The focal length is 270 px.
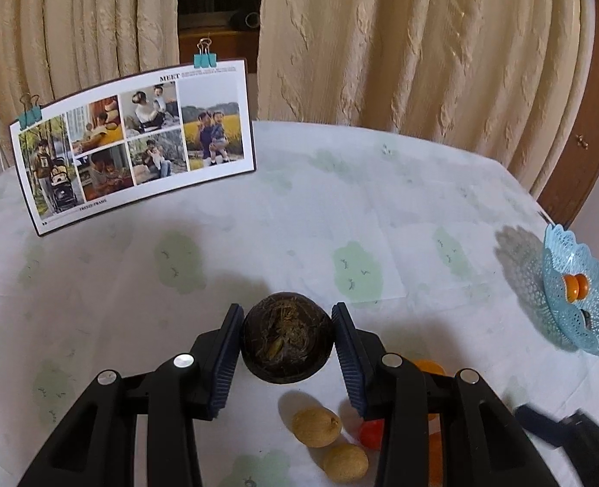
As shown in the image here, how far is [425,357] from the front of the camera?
17.7cm

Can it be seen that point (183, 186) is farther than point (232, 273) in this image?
Yes

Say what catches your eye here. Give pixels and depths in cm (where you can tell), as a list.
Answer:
- counter [247, 225]: 25.4 cm
- photo card [135, 143]: 23.2 cm
- blue lace-like basket [568, 303]

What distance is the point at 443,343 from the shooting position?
0.19m

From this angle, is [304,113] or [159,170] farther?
[304,113]

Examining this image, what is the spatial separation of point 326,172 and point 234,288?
201 mm

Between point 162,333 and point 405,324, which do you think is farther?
point 405,324

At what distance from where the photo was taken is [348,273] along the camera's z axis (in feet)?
0.75

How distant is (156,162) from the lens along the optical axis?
0.26m

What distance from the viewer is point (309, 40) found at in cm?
46.4

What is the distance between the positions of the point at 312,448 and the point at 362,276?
0.477ft

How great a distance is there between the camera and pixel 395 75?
0.50m

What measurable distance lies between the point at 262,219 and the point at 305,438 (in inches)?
7.87

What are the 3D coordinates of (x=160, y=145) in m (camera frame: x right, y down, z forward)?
(-0.151, -0.107, 0.249)

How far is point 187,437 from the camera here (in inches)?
1.85

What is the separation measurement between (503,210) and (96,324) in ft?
1.81

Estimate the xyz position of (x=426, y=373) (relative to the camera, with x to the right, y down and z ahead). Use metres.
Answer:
(0.044, 0.045, 0.076)

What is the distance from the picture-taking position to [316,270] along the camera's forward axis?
0.23 m
